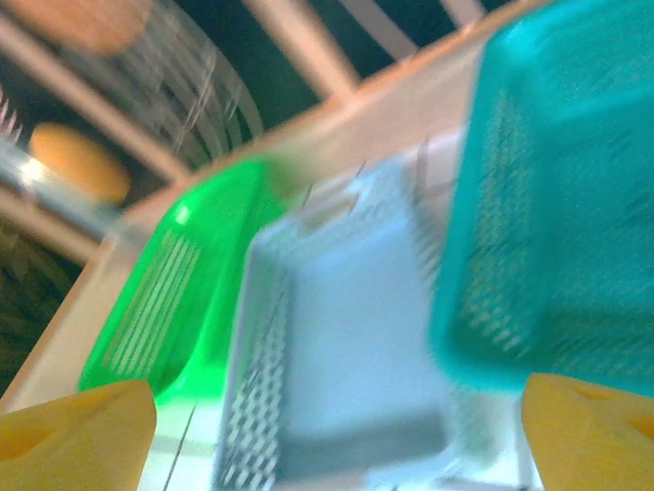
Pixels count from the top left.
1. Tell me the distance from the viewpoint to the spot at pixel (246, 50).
around 19.0 inches
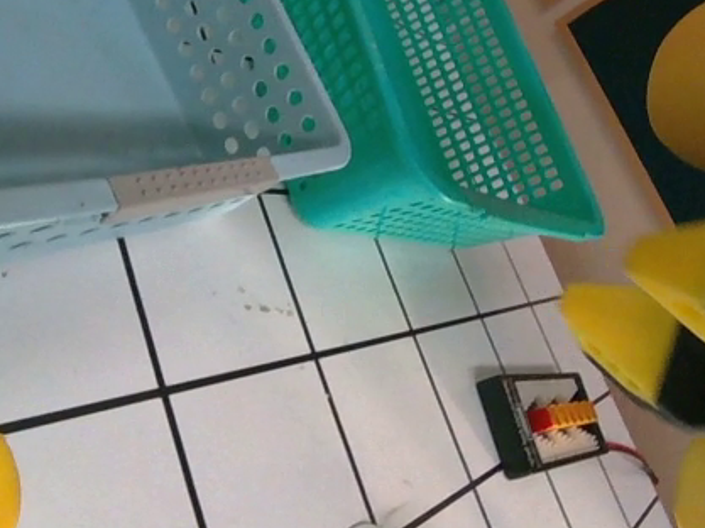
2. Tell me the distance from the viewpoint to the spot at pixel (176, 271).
around 12.4 inches
